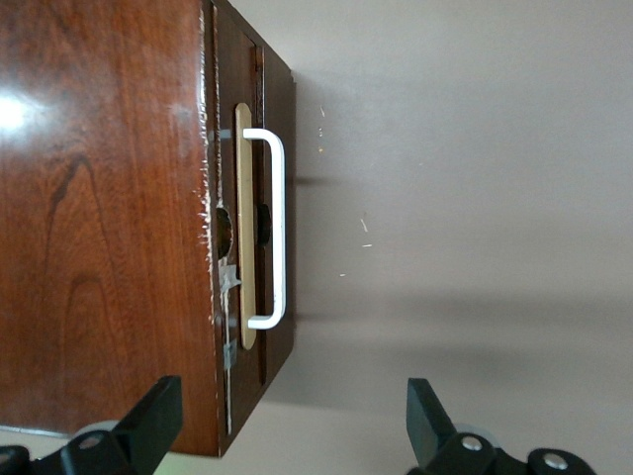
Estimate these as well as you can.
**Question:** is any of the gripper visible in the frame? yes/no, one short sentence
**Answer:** Yes, two black gripper fingers show at the bottom edge.

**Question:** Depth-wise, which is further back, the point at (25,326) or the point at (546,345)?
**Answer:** the point at (546,345)

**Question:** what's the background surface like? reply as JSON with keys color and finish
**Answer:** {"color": "light grey", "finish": "smooth, slightly shiny"}

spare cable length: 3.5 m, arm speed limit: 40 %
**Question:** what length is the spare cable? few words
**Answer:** 3.5 m

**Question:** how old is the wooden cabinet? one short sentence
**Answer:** I can't tell the cabinet's age from a photo.

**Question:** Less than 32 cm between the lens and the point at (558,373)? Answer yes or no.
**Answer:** no

